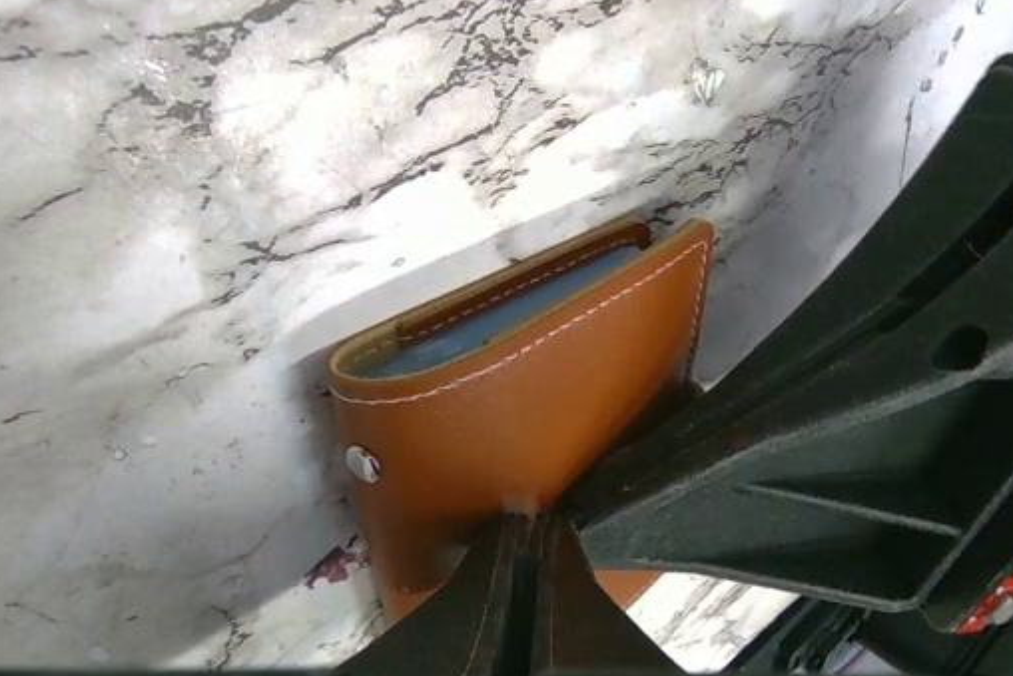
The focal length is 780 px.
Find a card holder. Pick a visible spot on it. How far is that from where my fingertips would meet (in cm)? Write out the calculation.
Where the fingertips would meet: pixel (533, 535), depth ~ 14.9 cm
Card holder: pixel (489, 395), depth ~ 12.5 cm
Ahead = object depth - fingertip depth = 12.5 - 14.9 = -2.4 cm
Right of the fingertips ~ -0.6 cm
Down from the fingertips ~ -2.5 cm
Distance = sqrt(ahead**2 + right**2 + down**2) = sqrt((-2.4)**2 + (-0.6)**2 + (-2.5)**2) = 3.5 cm
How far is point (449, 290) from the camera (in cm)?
13.0
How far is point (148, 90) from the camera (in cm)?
8.5
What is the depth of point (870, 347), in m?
0.145
